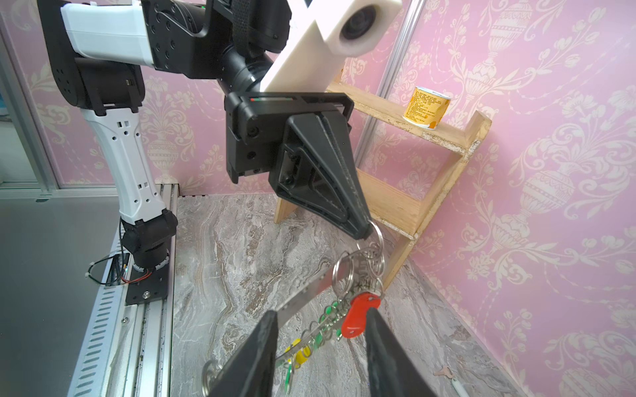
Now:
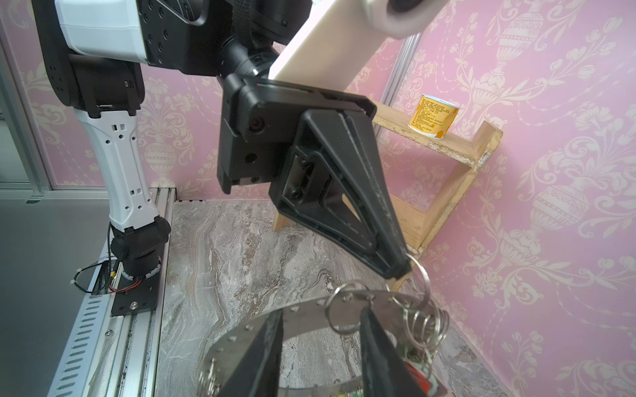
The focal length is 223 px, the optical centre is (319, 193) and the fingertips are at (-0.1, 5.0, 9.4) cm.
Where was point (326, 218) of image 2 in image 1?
[313, 198]
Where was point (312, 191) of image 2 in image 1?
[301, 177]
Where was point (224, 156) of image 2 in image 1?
[230, 154]
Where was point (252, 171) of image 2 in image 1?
[253, 164]
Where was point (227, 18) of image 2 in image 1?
[226, 29]
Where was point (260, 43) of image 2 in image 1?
[255, 53]
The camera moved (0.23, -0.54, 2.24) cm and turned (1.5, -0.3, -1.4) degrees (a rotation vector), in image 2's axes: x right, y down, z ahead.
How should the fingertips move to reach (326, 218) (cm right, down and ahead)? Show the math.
Match in image 1: (313, 198)
Lens distortion: small, but non-square pixels can throw off triangulation
Estimated depth ~ 13.2 cm
Right of the camera = (x - centre x) * depth / focal length = (326 - 319) * 13.2 / 223 = 0.4 cm
Down from the camera = (y - centre y) * depth / focal length = (218 - 193) * 13.2 / 223 = 1.5 cm
From the fingertips = (right, down, depth) - fingertips = (0.4, 1.5, 13.2) - (-0.1, 5.0, 9.4) = (0.5, -3.5, 3.8) cm
Is that point where the fingertips would close? no
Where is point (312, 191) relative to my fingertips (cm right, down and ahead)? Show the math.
Match in image 1: (301, 177)
Lens distortion: small
Corrected for the turn = (301, 177) rotated by (-1.5, 0.3, 1.4) degrees = (303, 182)
Shift in x = 303 - 312 = -9 px, too small to triangulate
Estimated depth ~ 13.4 cm
Right of the camera = (x - centre x) * depth / focal length = (312 - 319) * 13.4 / 223 = -0.4 cm
Down from the camera = (y - centre y) * depth / focal length = (191 - 193) * 13.4 / 223 = -0.1 cm
From the fingertips = (right, down, depth) - fingertips = (-0.4, -0.1, 13.4) - (-0.1, 5.0, 9.4) = (-0.3, -5.1, 4.0) cm
Is that point where the fingertips would close? no
